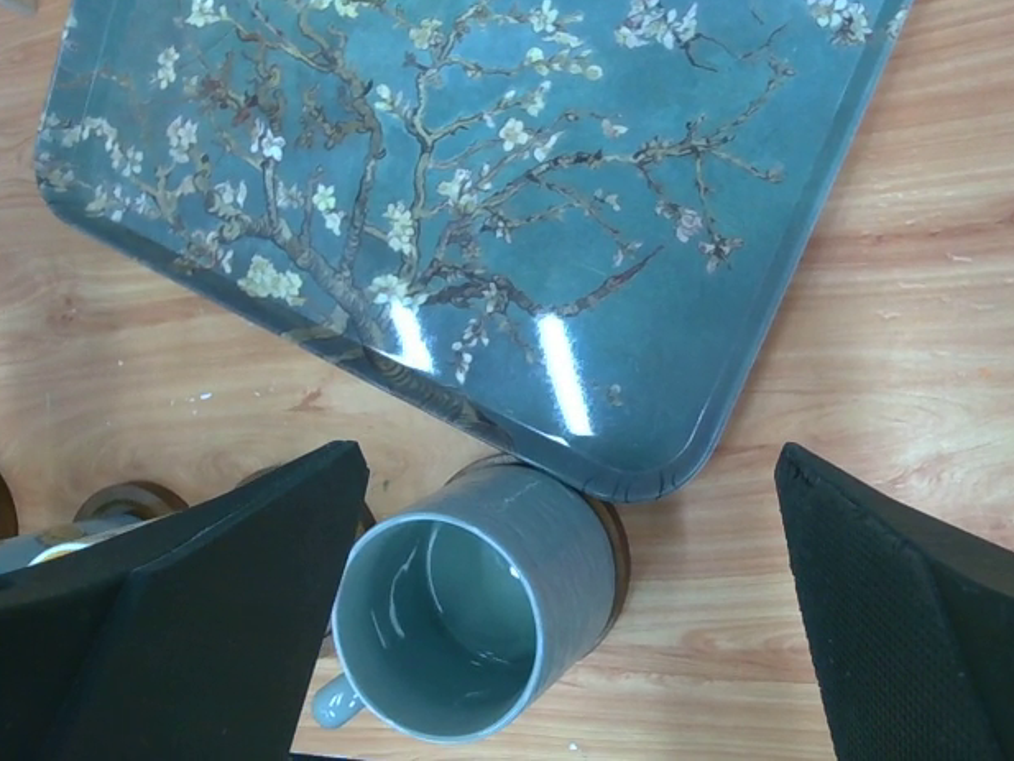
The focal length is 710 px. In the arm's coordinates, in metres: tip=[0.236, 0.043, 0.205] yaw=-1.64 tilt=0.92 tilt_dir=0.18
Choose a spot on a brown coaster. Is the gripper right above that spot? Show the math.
Brown coaster: at (138, 498)
Where the gripper would land: (699, 410)
Error right in the picture ≈ -0.336 m
Error up in the picture ≈ -0.059 m
Picture right, in the arm's axes = (cos(yaw), sin(yaw)) = (cos(-1.64), sin(-1.64)) = (-0.069, -0.998)
Picture up, in the arm's axes = (-sin(yaw), cos(yaw)) = (0.998, -0.069)
Move = error right × picture right + error up × picture up = -0.336 × (-0.069, -0.998) + (-0.059) × (0.998, -0.069) = (-0.036, 0.339) m
Goal = tip + move = (0.236, 0.043) + (-0.036, 0.339) = (0.200, 0.382) m
Distance to move = √((-0.036)² + 0.339²) = 0.341 m
Lined up (within 0.02 m)? 0.341 ≥ 0.02, so no
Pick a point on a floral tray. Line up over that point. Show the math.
Floral tray: at (482, 173)
Where the gripper would land: (699, 410)
Error right in the picture ≈ -0.106 m
Error up in the picture ≈ 0.117 m
Picture right, in the arm's axes = (cos(yaw), sin(yaw)) = (cos(-1.64), sin(-1.64)) = (-0.069, -0.998)
Picture up, in the arm's axes = (-sin(yaw), cos(yaw)) = (0.998, -0.069)
Move = error right × picture right + error up × picture up = -0.106 × (-0.069, -0.998) + 0.117 × (0.998, -0.069) = (0.124, 0.098) m
Goal = tip + move = (0.236, 0.043) + (0.124, 0.098) = (0.360, 0.141) m
Distance to move = √(0.124² + 0.098²) = 0.158 m
Lined up already (within 0.02 m)? 0.158 ≥ 0.02, so no
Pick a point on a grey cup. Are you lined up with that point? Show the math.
Grey cup: at (477, 584)
Where the gripper would land: (699, 410)
Error right in the picture ≈ -0.108 m
Error up in the picture ≈ -0.088 m
Picture right, in the arm's axes = (cos(yaw), sin(yaw)) = (cos(-1.64), sin(-1.64)) = (-0.069, -0.998)
Picture up, in the arm's axes = (-sin(yaw), cos(yaw)) = (0.998, -0.069)
Move = error right × picture right + error up × picture up = -0.108 × (-0.069, -0.998) + (-0.088) × (0.998, -0.069) = (-0.080, 0.114) m
Goal = tip + move = (0.236, 0.043) + (-0.080, 0.114) = (0.156, 0.157) m
Distance to move = √((-0.080)² + 0.114²) = 0.139 m
Lined up (within 0.02 m)? 0.139 ≥ 0.02, so no
